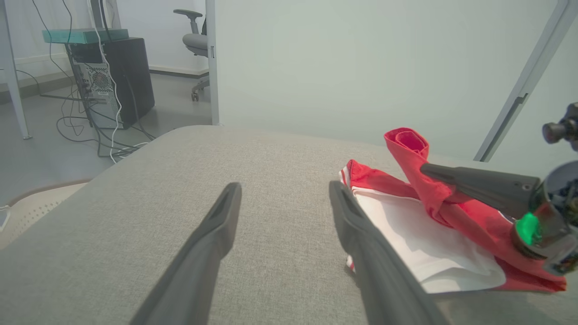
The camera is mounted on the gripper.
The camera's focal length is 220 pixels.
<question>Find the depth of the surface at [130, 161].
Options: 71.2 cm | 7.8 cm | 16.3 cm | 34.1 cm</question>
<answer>34.1 cm</answer>
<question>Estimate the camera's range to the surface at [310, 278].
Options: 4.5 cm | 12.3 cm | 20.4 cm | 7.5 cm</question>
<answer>20.4 cm</answer>
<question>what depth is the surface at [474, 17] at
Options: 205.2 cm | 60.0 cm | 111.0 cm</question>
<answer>60.0 cm</answer>
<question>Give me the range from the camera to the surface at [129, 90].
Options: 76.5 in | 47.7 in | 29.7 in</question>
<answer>47.7 in</answer>
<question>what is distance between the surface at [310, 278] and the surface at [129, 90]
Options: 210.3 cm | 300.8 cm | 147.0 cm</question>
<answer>147.0 cm</answer>
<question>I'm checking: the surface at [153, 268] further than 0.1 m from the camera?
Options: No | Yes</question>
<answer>Yes</answer>
